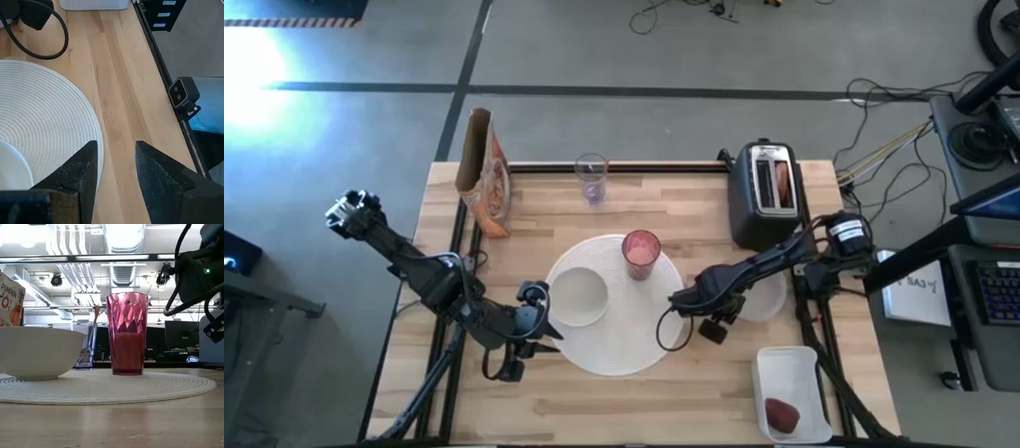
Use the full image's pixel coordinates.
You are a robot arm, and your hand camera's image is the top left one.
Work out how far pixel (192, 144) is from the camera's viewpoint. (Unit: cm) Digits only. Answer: 37.3
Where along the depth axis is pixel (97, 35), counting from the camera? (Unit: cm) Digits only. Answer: 47.3
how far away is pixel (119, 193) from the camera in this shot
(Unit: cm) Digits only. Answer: 31.0
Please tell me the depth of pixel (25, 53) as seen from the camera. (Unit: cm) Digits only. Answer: 41.1
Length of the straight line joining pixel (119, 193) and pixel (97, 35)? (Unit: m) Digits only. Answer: 0.349
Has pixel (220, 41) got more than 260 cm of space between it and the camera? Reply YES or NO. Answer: NO
